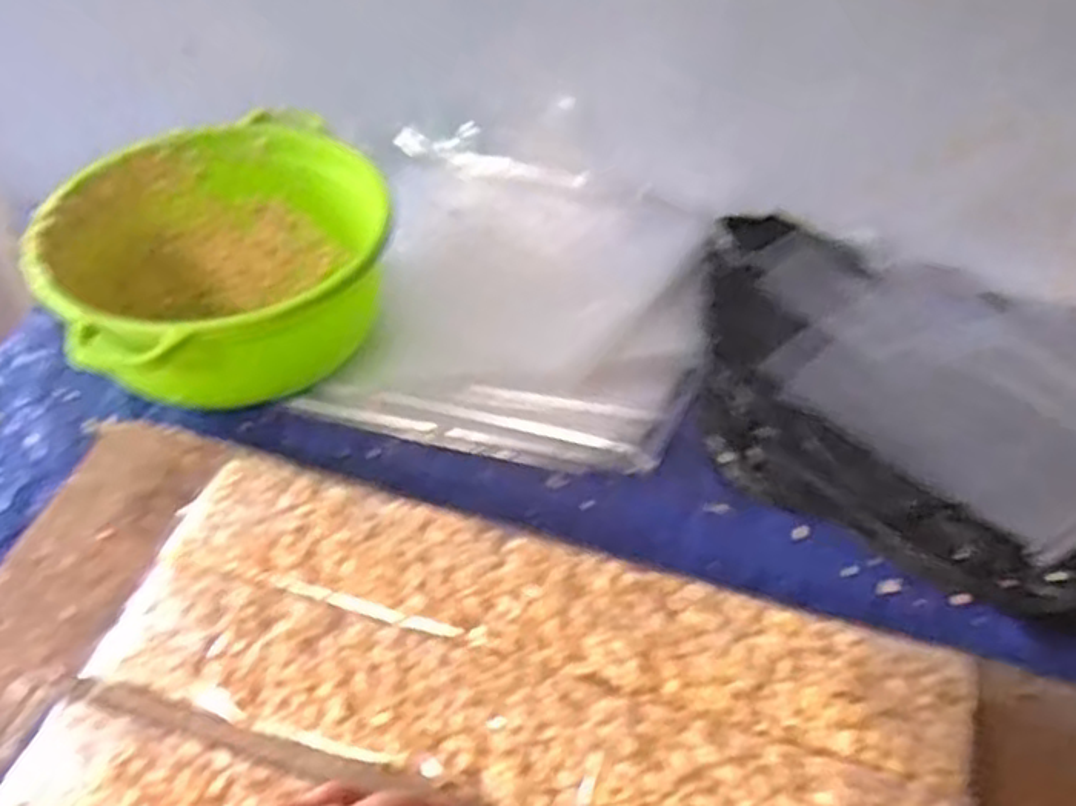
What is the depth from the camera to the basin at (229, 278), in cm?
59.9
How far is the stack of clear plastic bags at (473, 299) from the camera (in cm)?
65.8
